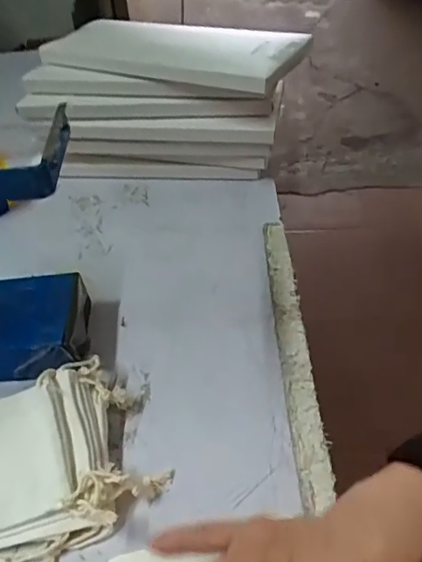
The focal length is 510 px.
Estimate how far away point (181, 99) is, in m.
0.543
